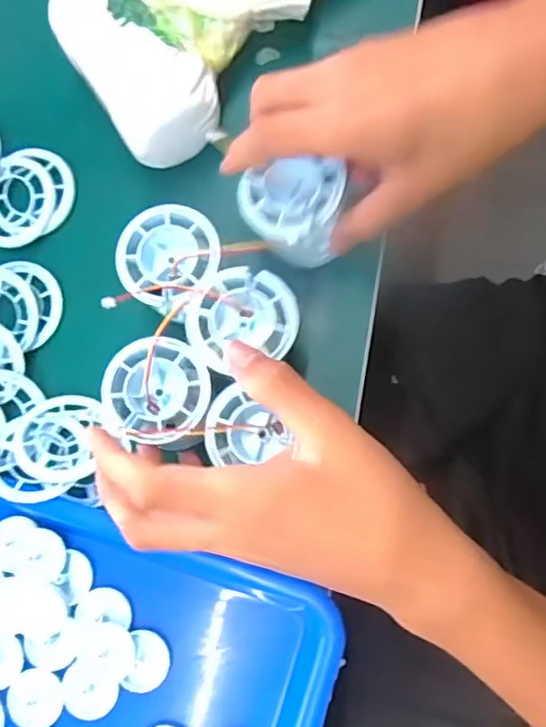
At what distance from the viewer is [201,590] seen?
0.340 meters

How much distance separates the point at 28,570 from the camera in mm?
341

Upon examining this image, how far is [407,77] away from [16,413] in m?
0.273

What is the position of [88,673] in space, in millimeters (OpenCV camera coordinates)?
(-101, 170, 325)

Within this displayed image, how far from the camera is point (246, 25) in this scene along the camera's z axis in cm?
36.8

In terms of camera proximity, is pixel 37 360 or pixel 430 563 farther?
pixel 37 360

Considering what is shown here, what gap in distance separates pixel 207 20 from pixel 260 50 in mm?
47

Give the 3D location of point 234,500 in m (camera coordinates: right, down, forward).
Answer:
(-0.016, 0.057, 0.254)

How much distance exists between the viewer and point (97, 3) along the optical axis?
0.345 m

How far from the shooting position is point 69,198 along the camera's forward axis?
15.37 inches

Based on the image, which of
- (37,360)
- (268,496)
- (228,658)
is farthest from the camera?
(37,360)

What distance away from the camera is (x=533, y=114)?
0.845ft

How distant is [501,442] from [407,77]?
31.5 centimetres

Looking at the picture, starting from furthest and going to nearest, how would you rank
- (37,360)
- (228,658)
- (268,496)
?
(37,360) > (228,658) > (268,496)

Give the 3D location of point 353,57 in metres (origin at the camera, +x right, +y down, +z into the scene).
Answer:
(0.035, -0.135, 0.276)

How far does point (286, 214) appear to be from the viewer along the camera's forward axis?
0.318 metres

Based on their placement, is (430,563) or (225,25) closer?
(430,563)

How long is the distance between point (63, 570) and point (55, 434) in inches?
3.07

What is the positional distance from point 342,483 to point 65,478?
0.163 m

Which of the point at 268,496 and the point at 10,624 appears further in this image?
the point at 10,624

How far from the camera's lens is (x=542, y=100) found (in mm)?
255

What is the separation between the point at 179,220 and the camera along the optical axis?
33.4 centimetres

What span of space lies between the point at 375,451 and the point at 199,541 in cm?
8.7
